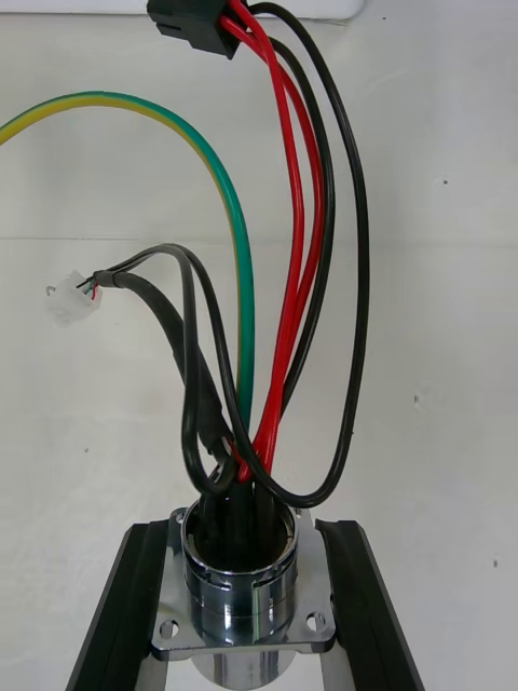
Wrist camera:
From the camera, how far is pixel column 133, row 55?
24.0 centimeters
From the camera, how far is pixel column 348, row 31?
24.6 centimeters
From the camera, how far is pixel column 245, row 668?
9.1 centimeters
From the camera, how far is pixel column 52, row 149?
23.1 centimeters
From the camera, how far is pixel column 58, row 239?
22.4 centimeters
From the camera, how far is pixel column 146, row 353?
21.8 centimeters
